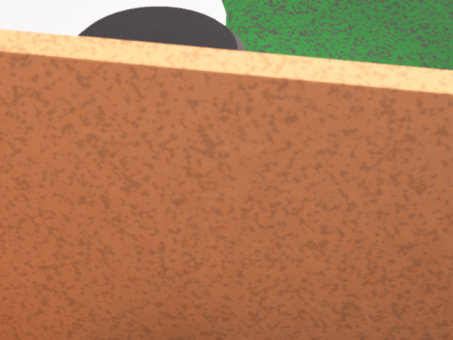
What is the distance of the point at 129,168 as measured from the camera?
24.2 centimetres

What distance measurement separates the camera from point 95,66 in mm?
220

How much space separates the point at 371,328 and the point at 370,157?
0.074 metres

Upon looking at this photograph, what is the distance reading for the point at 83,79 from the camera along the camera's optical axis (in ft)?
0.733

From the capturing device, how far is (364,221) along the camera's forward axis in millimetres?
243

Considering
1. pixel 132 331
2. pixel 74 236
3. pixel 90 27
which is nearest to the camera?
pixel 74 236

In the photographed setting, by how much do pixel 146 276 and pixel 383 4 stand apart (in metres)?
2.306

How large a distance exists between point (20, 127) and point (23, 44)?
2.6cm

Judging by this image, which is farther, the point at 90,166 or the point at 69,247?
the point at 69,247

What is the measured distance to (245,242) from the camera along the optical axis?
256 mm

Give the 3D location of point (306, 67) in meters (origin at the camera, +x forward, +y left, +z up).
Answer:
(0.218, -0.021, 0.027)

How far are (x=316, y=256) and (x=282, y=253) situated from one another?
0.034ft

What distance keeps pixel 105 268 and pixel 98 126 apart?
2.37 inches

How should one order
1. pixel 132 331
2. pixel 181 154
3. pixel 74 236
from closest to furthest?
pixel 181 154, pixel 74 236, pixel 132 331

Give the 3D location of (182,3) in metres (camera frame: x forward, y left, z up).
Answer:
(1.534, 0.081, 0.309)

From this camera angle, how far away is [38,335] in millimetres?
303

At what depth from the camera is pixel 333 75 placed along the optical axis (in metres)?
0.216

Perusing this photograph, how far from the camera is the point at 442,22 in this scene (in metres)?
2.393

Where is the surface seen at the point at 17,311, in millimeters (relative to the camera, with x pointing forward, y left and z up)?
(295, 75, -50)

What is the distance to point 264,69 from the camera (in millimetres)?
217

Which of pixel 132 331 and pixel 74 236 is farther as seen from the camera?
pixel 132 331

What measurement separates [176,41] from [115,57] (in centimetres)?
12.0

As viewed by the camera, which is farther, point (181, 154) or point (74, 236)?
point (74, 236)
